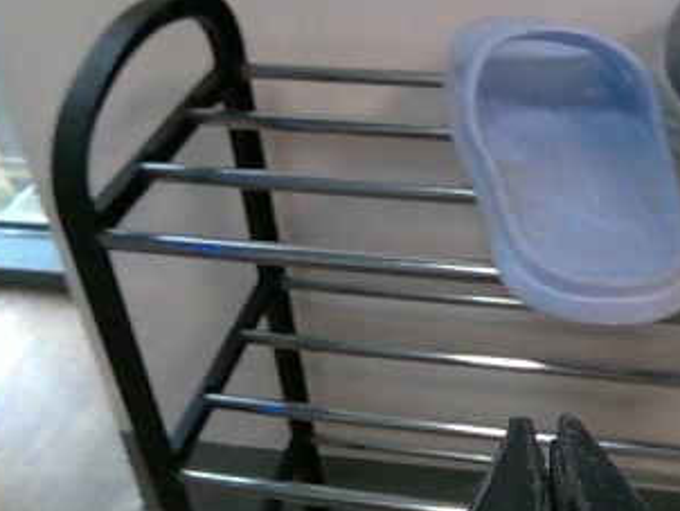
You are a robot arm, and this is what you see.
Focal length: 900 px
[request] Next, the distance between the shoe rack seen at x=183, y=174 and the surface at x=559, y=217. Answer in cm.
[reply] about 19.6 centimetres
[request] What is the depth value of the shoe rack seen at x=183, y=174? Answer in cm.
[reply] about 45.9 centimetres
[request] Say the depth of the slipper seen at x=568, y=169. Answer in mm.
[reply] about 385 millimetres
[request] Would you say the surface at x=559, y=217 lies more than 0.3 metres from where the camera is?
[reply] yes
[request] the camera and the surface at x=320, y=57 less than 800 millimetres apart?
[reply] yes
